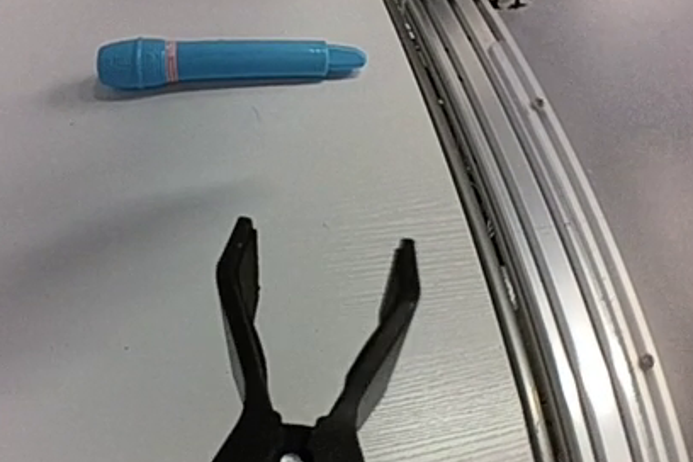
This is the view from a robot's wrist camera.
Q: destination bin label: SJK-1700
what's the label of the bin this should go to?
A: it should go to the bin labelled SJK-1700.
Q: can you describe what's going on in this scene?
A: an open black two-fingered gripper reaches in from the bottom over a pale surface. a blue, roughly cylindrical object with a pinkish band lies near the top left. shiny curved metal strips run down the right side, with a greyish area beyond them.
Q: When you look at this picture and think about how far things are from the camera, which would you say is nearer, the light blue microphone at (x=228, y=63) or the object at (x=542, y=286)?
A: The object at (x=542, y=286)
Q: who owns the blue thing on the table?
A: can't tell that from a photo.
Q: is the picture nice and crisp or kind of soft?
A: it's a bit soft and grainy, though the main shapes are still easy to make out.
Q: Estimate the true distance between the object at (x=542, y=286) and the light blue microphone at (x=228, y=63).
A: 312mm
Q: how big is the light blue microphone at (x=228, y=63) lengthwise
A: 238mm
